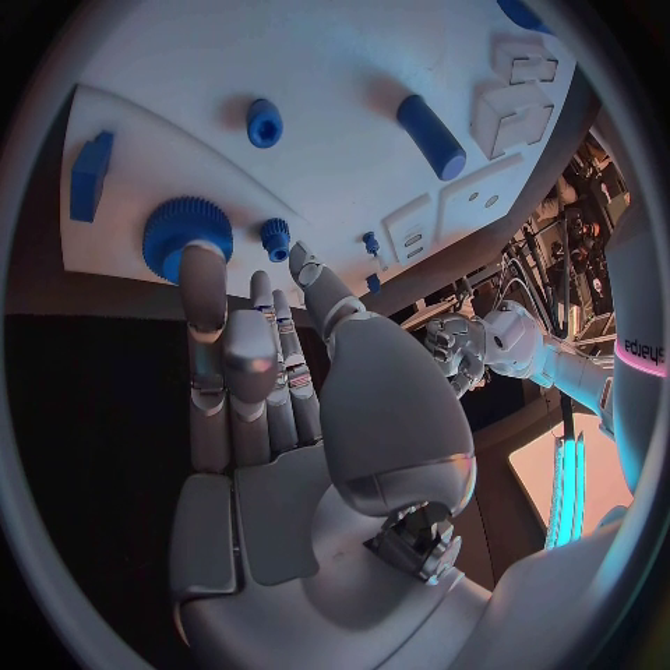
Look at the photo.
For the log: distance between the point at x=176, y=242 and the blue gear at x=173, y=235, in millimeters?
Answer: 4 millimeters
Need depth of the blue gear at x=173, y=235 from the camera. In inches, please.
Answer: 3.1 inches
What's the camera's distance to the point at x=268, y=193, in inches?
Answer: 4.0 inches
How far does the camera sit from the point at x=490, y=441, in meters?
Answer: 1.863 meters
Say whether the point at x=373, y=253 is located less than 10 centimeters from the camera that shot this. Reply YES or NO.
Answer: NO
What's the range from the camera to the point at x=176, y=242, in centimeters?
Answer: 8.1 centimeters
